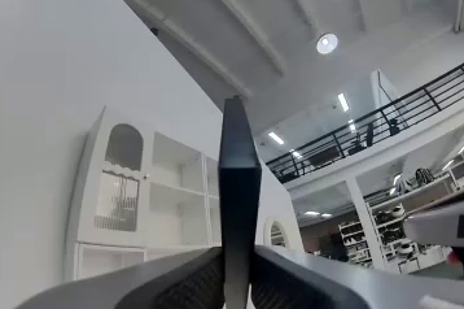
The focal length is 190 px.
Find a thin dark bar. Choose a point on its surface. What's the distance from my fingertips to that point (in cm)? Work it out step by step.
Where the fingertips would meet: at (253, 242), depth ≈ 11.0 cm
Thin dark bar: at (237, 200), depth ≈ 8.6 cm
Forward = object depth - fingertip depth = 8.6 - 11.0 = -2.4 cm
Right of the fingertips ≈ -0.9 cm
Down from the fingertips ≈ -3.2 cm
Distance = √(forward² + right² + down²) = √((-2.4)² + (-0.9)² + (-3.2)²) = 4.1 cm
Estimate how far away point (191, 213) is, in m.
1.220
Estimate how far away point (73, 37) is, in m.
1.006
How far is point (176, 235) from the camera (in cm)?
115.5
